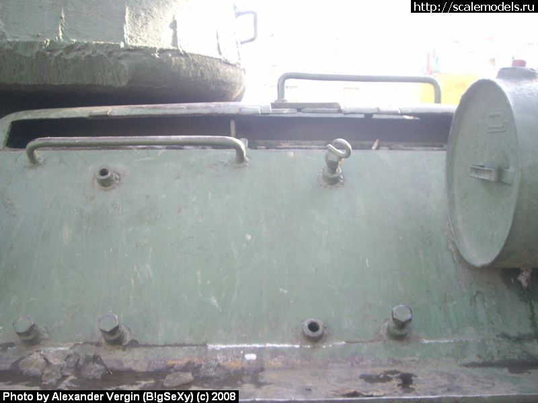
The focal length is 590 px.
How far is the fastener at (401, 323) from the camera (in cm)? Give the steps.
Opposite edges: (404, 304), (395, 338)
True span ≈ 7.0 cm
Apparent span = √((404 - 395)² + (338 - 304)²) = 35 px
Depth = focal length · true span / apparent span = 590 · 7.0 / 35 = 118.0 cm
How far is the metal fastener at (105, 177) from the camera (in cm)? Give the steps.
Opposite edges: (95, 177), (116, 177)
True span ≈ 5.3 cm
Apparent span = 116 - 95 = 21 px
Depth = focal length · true span / apparent span = 590 · 5.3 / 21 = 148.9 cm
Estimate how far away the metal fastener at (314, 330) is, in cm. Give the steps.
Opposite edges: (313, 318), (313, 341)
True span ≈ 4.7 cm
Apparent span = 341 - 318 = 23 px
Depth = focal length · true span / apparent span = 590 · 4.7 / 23 = 120.6 cm
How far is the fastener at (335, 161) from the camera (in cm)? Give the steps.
Opposite edges: (341, 138), (332, 185)
True span ≈ 12.0 cm
Apparent span = √((341 - 332)² + (185 - 138)²) = 48 px
Depth = focal length · true span / apparent span = 590 · 12.0 / 48 = 147.5 cm
